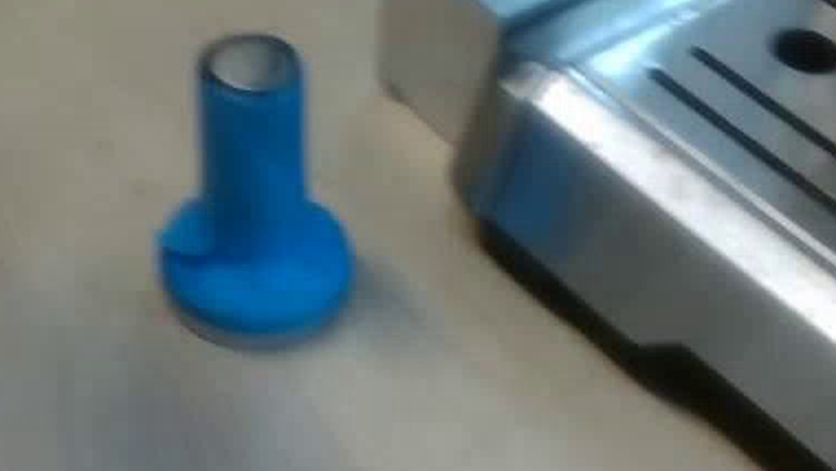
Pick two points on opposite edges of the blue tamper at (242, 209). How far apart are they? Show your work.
Actual span ≈ 7.1 cm
Endpoints: (202, 57), (276, 338)
Span in pixels = √((276 - 202)² + (338 - 57)²) = 291 px
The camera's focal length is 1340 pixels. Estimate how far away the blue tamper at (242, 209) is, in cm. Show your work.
Depth = focal length × actual span / span in pixels = 1340 × 7.1 / 291 = 32.7 cm
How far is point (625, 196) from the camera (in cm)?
31.8
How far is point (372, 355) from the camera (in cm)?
34.2
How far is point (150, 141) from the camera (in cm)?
39.0
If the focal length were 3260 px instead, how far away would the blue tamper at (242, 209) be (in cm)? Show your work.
Depth = focal length × actual span / span in pixels = 3260 × 7.1 / 291 = 79.5 cm
